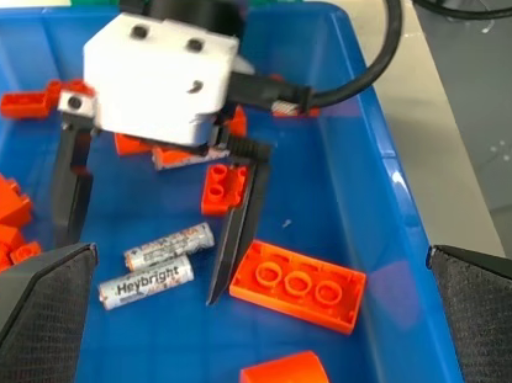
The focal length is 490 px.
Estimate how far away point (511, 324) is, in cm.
7.1
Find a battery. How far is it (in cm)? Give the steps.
Position in the image: (117, 292)
Edge pixels: (100, 298), (191, 267)
Size in the image = √((191 − 100)² + (298 − 267)²) = 96 px
Real size ≈ 4.6 cm
Depth = focal length × real size ÷ size in the image = 490 × 4.6 ÷ 96 = 23.5 cm
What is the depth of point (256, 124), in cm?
30.5
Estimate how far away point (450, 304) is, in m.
0.086
